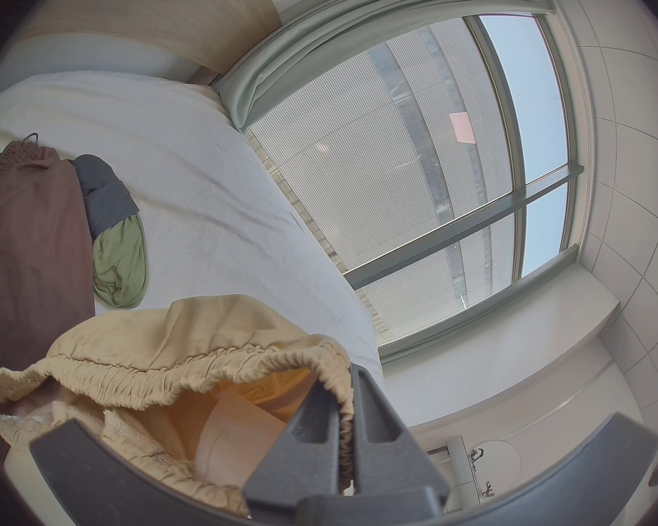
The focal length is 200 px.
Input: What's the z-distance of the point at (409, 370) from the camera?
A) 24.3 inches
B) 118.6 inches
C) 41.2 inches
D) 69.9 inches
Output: D) 69.9 inches
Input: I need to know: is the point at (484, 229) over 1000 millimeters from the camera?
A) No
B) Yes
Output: B) Yes
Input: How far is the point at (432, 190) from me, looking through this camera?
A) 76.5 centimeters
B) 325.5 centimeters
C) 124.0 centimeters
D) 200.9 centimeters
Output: C) 124.0 centimeters
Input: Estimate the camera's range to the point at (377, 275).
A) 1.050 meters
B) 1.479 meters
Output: B) 1.479 meters
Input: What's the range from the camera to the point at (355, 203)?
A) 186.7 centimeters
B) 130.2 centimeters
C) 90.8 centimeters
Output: B) 130.2 centimeters
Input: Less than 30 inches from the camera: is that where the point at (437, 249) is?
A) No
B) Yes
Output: A) No
